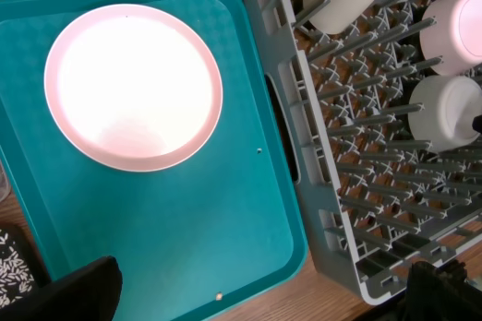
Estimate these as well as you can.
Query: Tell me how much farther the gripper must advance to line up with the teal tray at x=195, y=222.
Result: 9.6 inches
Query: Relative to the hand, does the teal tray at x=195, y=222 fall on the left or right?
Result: left
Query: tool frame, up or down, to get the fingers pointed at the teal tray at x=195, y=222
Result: down
